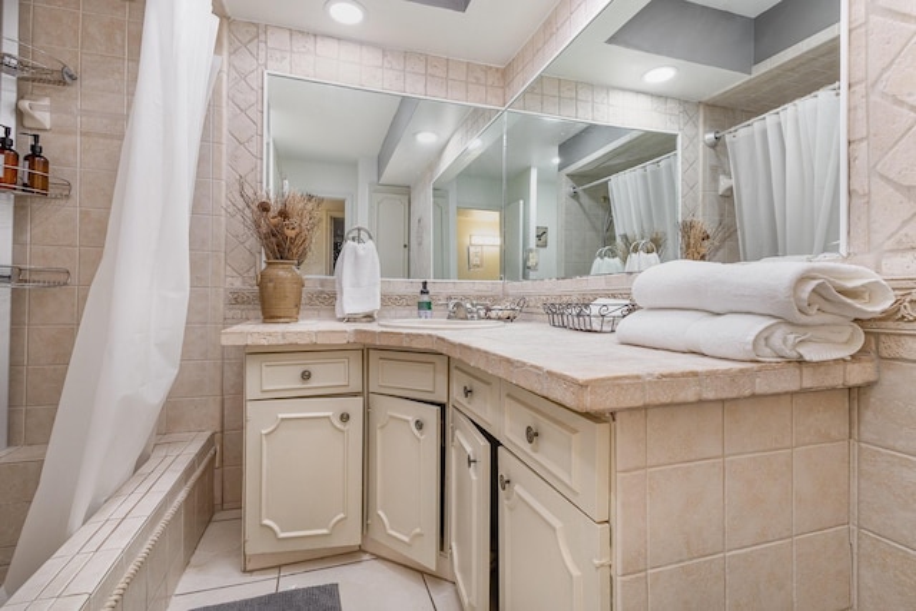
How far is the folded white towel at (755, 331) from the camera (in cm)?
65.9
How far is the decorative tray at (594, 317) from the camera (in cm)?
122.7
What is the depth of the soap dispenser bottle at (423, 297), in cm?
192.4
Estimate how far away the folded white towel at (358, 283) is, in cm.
179.2
